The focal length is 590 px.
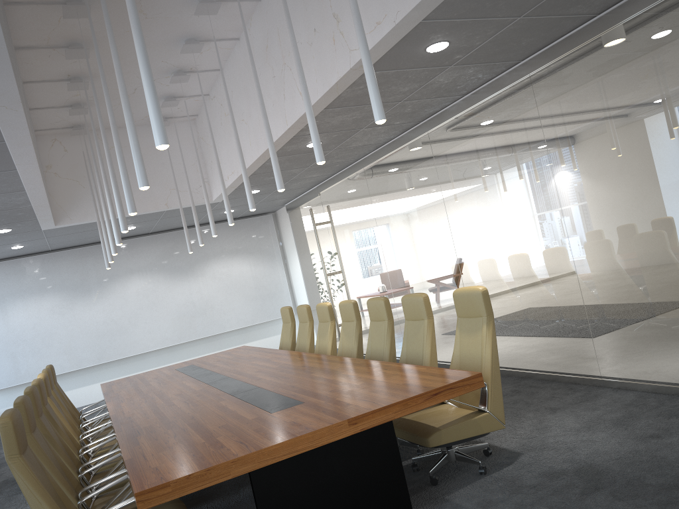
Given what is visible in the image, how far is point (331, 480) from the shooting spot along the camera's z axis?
371 cm

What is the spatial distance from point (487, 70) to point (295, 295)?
8.90 m

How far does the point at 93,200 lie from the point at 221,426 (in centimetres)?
648

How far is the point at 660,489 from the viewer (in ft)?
12.1

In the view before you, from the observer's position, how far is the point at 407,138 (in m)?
8.41

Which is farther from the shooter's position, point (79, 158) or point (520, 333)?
point (79, 158)

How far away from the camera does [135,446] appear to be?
4.18 metres

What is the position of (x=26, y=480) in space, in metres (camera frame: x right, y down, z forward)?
(-1.82, 1.31, 3.42)

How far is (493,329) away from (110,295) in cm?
981

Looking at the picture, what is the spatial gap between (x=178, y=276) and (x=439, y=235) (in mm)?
7033

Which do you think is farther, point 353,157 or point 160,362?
point 160,362

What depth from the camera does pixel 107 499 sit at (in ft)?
15.2

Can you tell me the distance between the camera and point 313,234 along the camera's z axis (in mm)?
12326

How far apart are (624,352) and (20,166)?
20.4 feet

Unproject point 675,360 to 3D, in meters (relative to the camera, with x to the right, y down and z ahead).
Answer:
(3.02, 0.95, 5.29)

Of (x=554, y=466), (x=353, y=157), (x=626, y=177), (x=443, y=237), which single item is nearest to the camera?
(x=554, y=466)

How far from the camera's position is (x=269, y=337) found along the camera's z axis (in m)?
14.0

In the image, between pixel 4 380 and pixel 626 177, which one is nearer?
pixel 626 177

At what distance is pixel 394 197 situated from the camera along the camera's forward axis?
29.9 ft

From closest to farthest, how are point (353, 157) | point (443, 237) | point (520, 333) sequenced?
1. point (520, 333)
2. point (443, 237)
3. point (353, 157)

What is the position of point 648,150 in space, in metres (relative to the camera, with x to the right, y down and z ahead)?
(2.70, -0.90, 5.13)

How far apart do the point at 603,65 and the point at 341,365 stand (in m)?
3.68

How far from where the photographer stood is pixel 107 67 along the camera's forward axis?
757cm
